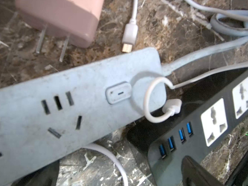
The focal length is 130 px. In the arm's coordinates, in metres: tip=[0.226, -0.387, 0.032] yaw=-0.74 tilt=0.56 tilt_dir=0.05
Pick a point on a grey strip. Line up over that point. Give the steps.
Grey strip: pixel (35, 124)
Where the gripper would land: (109, 150)
Offset right in the picture ≈ -0.049 m
Offset up in the picture ≈ 0.036 m
Picture right, in the arm's axes = (cos(yaw), sin(yaw)) = (cos(-0.74), sin(-0.74)) = (0.738, -0.674)
Picture up, in the arm's axes = (-sin(yaw), cos(yaw)) = (0.674, 0.738)
Move = offset right · picture right + offset up · picture up = -0.049 · (0.738, -0.674) + 0.036 · (0.674, 0.738) = (-0.012, 0.060) m
Target = tip + move = (0.226, -0.387) + (-0.012, 0.060) = (0.214, -0.327) m
Length of the move = √((-0.012)² + 0.060²) = 0.061 m
Lined up before the move (within 0.02 m)? 0.061 ≥ 0.02, so no
